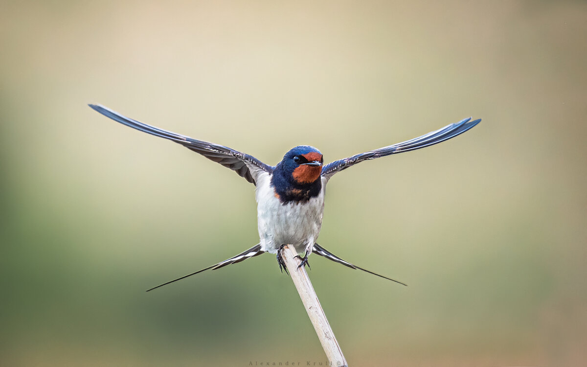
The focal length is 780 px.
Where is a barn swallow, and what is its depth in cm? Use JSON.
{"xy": [288, 187], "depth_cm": 50.3}
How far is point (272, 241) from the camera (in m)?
0.527
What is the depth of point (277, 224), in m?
0.516
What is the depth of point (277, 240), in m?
0.525
